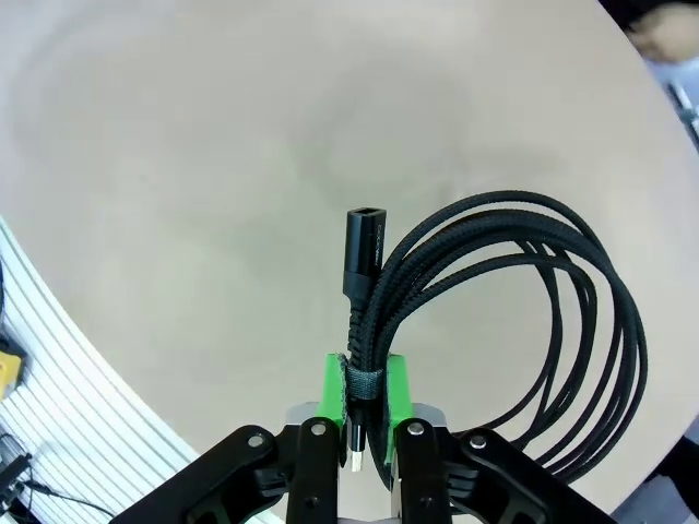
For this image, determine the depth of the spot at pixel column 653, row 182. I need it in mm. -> about 305 mm
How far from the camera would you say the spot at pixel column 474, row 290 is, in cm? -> about 31 cm
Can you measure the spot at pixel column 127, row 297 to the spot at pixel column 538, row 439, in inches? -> about 16 in
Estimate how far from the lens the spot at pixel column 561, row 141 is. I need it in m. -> about 0.30 m
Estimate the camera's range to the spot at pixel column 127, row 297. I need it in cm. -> about 29 cm
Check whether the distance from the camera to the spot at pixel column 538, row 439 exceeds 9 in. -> yes
